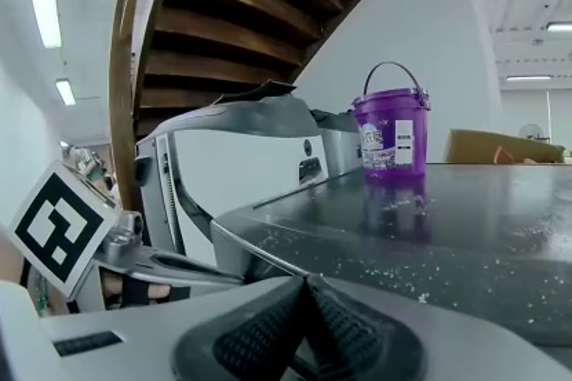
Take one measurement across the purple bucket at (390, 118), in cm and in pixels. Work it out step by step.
Physical size ≈ 13.9 cm
Edges: (357, 120), (426, 120)
Size in the image = 426 - 357 = 69 px
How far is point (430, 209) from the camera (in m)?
0.201
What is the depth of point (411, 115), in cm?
36.5
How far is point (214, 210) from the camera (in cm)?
49.7
